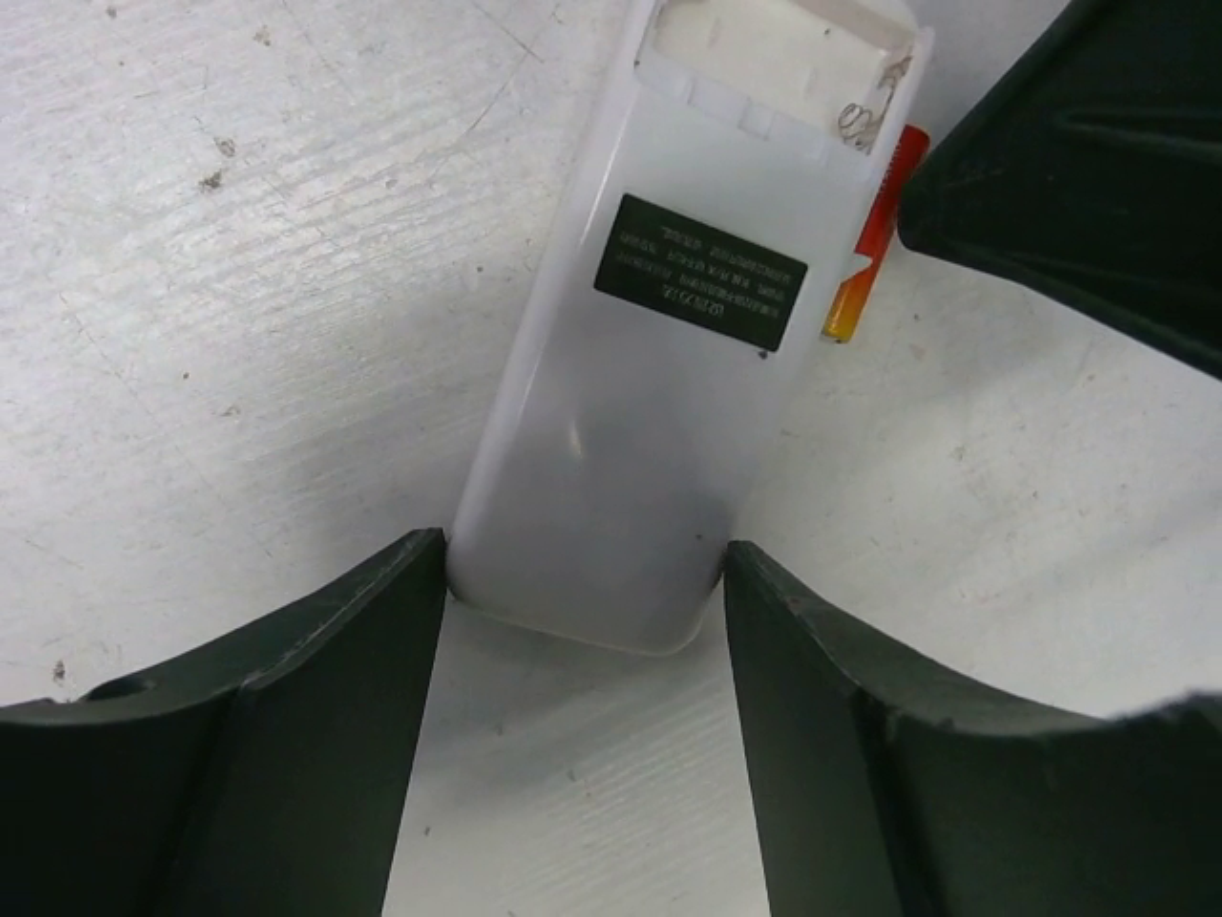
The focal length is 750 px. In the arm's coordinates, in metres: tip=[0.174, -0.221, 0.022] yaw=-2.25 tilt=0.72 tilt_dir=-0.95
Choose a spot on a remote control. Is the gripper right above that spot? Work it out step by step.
Remote control: pixel (659, 363)
Going straight down, the gripper lands at: (581, 553)
Gap right in the picture: about 0.012 m
Gap up in the picture: about 0.038 m
Picture right, in the arm's axes = (cos(yaw), sin(yaw)) = (cos(-2.25), sin(-2.25)) = (-0.628, -0.778)
Picture up, in the arm's axes = (-sin(yaw), cos(yaw)) = (0.778, -0.628)
Move = gap right * picture right + gap up * picture up = 0.012 * (-0.628, -0.778) + 0.038 * (0.778, -0.628) = (0.022, -0.033) m
New position = tip + move = (0.174, -0.221) + (0.022, -0.033) = (0.196, -0.254) m
Length of the move = sqrt(0.022^2 + (-0.033)^2) = 0.040 m
Lined up (within 0.02 m)? 0.040 >= 0.02, so no
